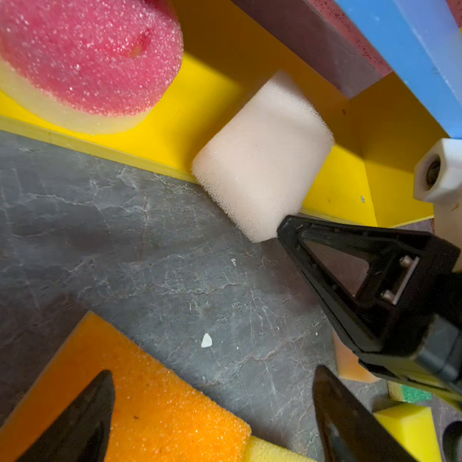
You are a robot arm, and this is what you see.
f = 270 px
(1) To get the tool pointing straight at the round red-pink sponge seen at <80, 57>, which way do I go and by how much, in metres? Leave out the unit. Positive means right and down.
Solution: [-0.058, -0.099]
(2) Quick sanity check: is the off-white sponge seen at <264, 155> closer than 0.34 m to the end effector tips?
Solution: Yes.
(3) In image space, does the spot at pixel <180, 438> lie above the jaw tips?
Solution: No.
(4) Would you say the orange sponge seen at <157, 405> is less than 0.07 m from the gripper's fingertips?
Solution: Yes.
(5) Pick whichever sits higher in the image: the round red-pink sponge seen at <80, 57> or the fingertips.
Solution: The round red-pink sponge seen at <80, 57>.
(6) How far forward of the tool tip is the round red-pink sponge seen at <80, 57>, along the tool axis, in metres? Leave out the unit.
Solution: 0.077
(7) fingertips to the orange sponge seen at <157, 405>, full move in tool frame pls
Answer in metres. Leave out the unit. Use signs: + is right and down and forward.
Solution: [-0.027, 0.042, 0.020]
